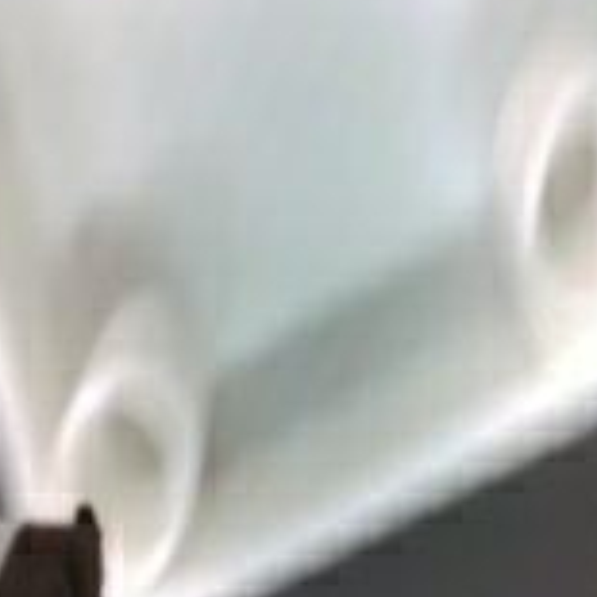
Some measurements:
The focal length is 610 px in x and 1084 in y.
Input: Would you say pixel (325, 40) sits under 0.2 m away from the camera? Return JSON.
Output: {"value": true}
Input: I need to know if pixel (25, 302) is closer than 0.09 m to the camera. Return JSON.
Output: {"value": false}
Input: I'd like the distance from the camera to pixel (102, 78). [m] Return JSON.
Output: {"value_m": 0.158}
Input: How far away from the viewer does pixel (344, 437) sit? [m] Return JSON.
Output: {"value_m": 0.180}
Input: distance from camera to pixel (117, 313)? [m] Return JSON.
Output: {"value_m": 0.171}
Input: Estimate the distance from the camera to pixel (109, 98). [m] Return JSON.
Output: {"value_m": 0.159}
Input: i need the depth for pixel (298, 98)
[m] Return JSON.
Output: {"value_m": 0.160}
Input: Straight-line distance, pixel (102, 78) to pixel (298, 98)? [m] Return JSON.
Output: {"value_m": 0.051}
